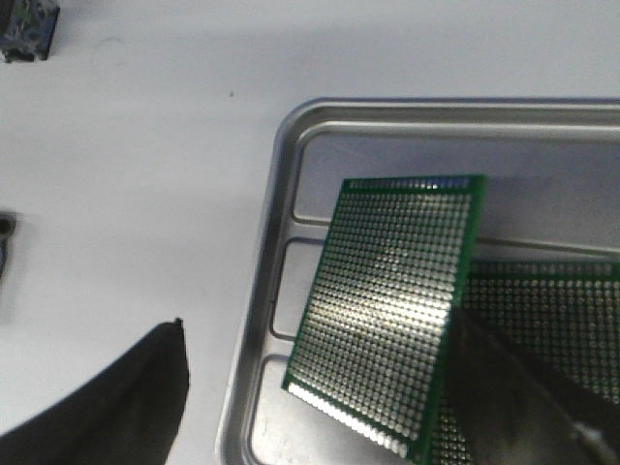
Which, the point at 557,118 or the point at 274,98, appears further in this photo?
the point at 274,98

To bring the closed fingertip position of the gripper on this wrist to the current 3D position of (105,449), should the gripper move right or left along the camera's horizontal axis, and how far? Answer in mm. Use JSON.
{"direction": "left", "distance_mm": 33}

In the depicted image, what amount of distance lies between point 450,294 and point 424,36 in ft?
0.338

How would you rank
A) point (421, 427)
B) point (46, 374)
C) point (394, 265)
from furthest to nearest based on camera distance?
point (46, 374), point (394, 265), point (421, 427)

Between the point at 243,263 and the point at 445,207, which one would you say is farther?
the point at 243,263

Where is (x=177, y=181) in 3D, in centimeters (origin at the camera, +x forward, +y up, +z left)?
(19.9, 1.7, 5.7)

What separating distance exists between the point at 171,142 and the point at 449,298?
0.137 metres

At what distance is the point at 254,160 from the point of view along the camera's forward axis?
19.0cm

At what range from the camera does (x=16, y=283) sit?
21.4 cm

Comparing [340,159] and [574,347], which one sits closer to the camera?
[574,347]

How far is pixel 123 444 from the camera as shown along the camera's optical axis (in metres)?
0.082

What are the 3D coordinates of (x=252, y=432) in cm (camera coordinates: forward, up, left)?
(16.4, -7.2, 2.1)

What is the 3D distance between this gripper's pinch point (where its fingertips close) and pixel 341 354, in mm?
26

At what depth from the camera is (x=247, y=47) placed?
20.3 centimetres

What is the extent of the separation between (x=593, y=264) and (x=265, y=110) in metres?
0.128

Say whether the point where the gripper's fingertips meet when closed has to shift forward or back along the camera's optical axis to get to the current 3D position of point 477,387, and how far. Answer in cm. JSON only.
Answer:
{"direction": "back", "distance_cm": 1.9}

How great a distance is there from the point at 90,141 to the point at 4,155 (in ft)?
0.171

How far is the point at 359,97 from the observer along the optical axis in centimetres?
18.0

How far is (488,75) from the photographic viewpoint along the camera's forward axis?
6.52 inches

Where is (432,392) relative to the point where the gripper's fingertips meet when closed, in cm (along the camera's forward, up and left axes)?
(0.3, -1.1, -2.9)

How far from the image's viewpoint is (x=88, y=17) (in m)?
0.237

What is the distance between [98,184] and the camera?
0.212m

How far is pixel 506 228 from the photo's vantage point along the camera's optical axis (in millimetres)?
152

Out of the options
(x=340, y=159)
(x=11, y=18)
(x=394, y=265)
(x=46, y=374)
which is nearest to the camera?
(x=394, y=265)

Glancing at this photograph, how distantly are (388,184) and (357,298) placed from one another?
3.8 centimetres

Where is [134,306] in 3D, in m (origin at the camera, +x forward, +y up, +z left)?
(0.192, -0.034, 0.072)

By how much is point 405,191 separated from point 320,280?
4.0 centimetres
